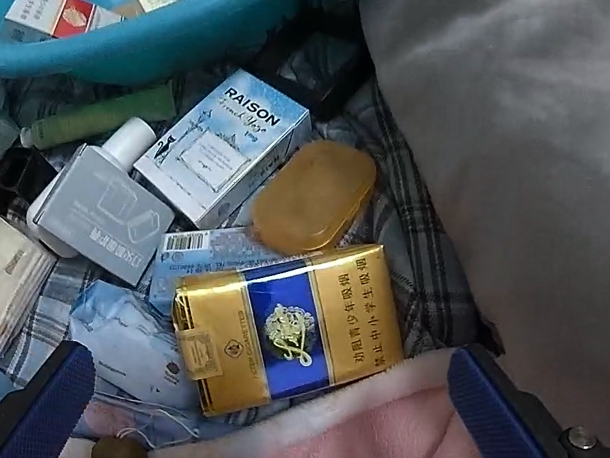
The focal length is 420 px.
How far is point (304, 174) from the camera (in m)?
0.200
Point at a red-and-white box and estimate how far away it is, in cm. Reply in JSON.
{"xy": [42, 11], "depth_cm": 22.2}
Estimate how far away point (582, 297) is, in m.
0.078
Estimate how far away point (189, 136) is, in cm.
22.5
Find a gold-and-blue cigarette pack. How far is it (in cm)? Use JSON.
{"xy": [309, 324], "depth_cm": 15.8}
